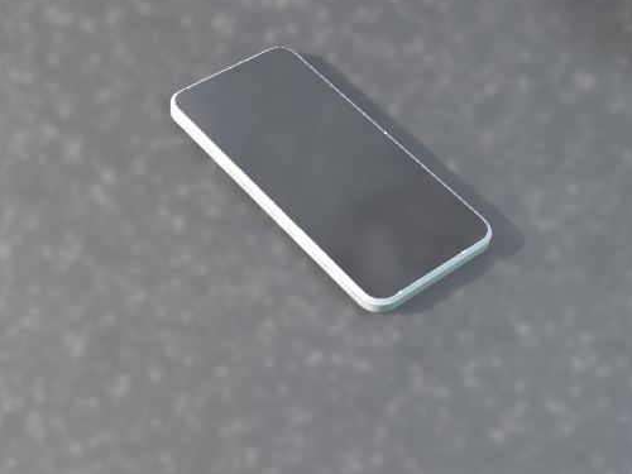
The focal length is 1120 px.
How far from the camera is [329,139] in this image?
51.6 cm

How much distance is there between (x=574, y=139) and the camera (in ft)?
1.784

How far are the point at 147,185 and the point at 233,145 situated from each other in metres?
0.043

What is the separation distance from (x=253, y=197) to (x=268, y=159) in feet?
0.065

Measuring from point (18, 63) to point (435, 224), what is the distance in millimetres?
216

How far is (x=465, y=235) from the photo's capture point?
0.486 metres

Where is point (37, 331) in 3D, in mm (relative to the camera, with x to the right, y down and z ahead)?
(-110, 37, 442)

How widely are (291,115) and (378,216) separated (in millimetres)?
71

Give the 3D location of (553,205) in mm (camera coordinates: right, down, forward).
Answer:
(108, -14, 514)

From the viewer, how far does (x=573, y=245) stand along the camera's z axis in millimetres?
500

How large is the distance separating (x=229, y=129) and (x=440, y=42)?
0.134 metres

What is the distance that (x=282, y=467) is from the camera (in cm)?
41.5

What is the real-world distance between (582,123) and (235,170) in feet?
0.576

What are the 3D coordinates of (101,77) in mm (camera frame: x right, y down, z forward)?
(-103, -76, 539)

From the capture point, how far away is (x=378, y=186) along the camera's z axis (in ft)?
1.640

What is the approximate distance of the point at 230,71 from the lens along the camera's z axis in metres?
0.539

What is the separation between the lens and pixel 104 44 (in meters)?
0.554

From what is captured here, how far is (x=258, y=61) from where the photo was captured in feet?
1.789
